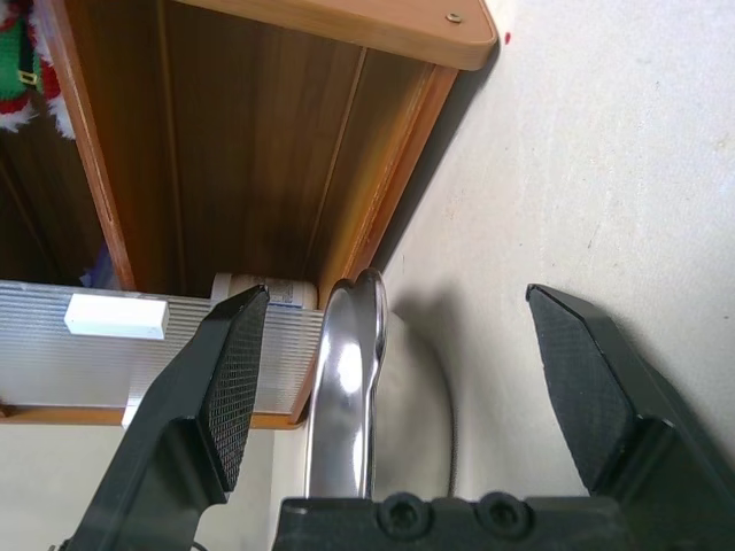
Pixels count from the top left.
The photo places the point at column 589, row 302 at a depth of 0.10 metres.
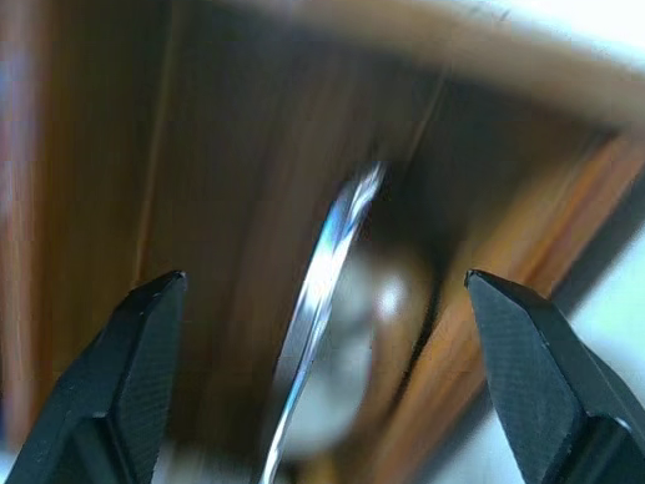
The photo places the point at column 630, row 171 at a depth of 0.11 metres.
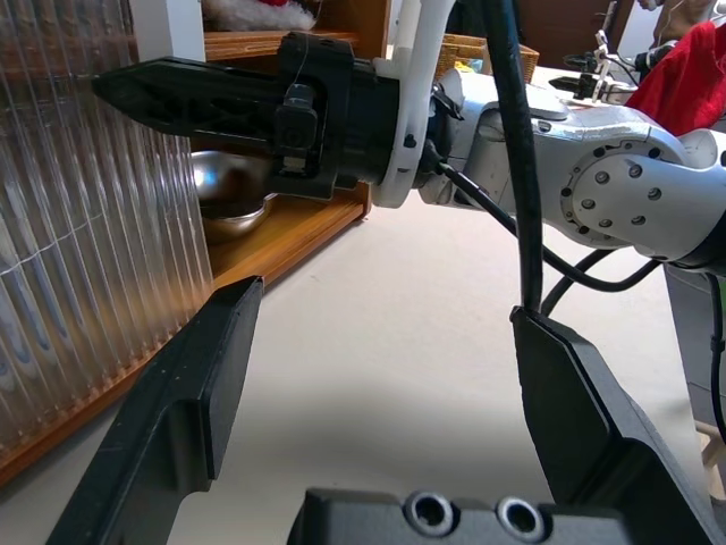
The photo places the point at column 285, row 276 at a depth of 0.34 metres.
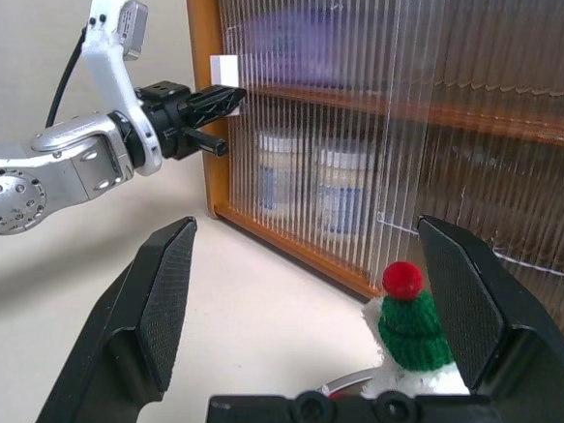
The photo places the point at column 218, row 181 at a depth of 0.42 metres.
